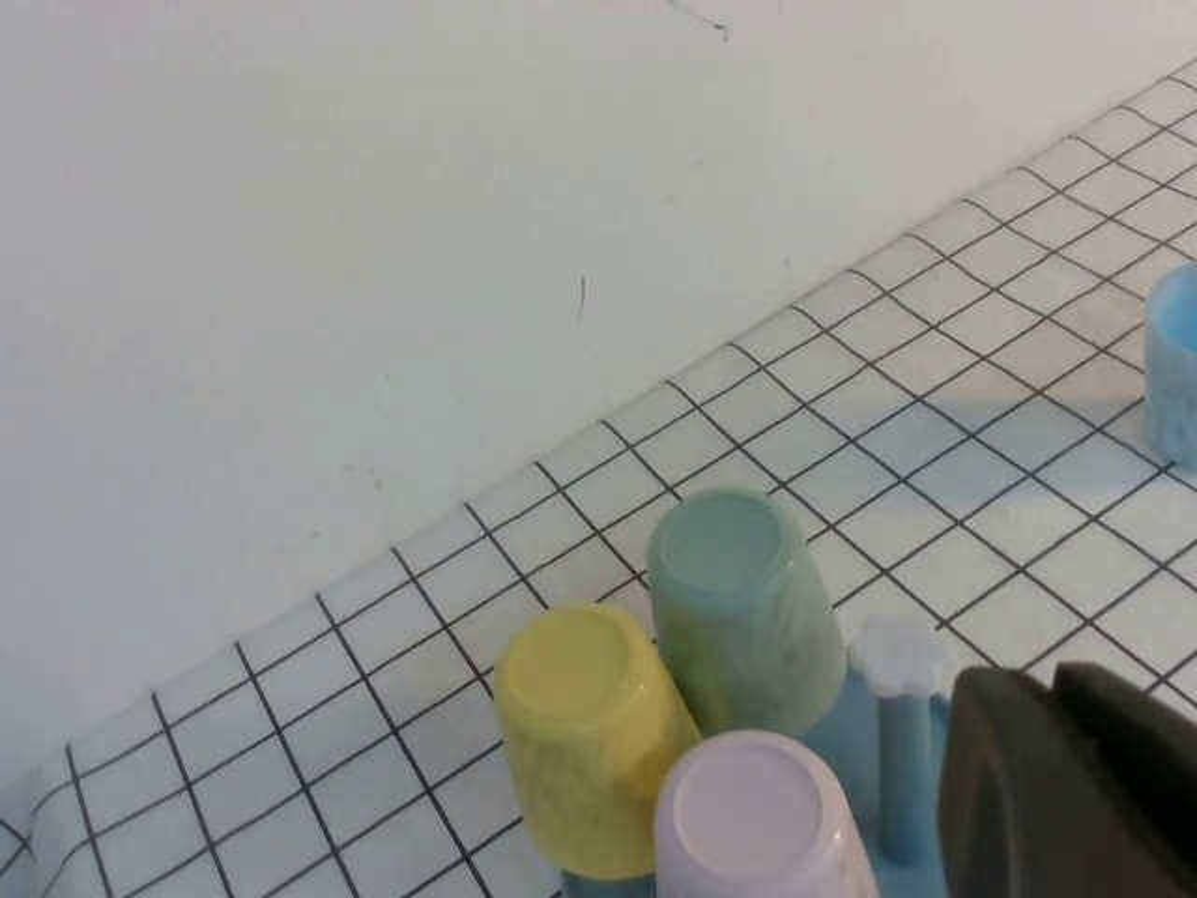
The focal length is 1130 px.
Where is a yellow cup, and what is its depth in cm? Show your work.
Position in the image: (595, 724)
Edge pixels: (511, 766), (688, 717)
Apparent size = √((688 - 511)² + (766 - 717)²) = 184 px
True size ≈ 6.7 cm
Distance = focal length × true size / apparent size = 1130 × 6.7 / 184 = 41.1 cm
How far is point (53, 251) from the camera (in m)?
0.46
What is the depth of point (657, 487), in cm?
65.6
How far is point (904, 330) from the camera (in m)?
0.71
